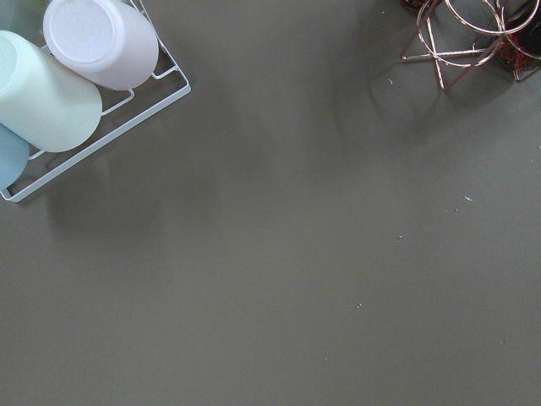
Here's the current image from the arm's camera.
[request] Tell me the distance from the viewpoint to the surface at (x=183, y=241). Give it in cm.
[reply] Approximately 41 cm.
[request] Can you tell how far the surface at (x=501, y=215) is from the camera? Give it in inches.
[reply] About 17 in from the camera.
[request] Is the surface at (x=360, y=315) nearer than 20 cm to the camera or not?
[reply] No
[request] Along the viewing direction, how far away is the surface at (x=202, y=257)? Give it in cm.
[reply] The camera is 41 cm from the surface at (x=202, y=257).
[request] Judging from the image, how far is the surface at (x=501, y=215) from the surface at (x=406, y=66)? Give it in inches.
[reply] Roughly 8 in.
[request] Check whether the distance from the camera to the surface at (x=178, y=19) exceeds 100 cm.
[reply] No
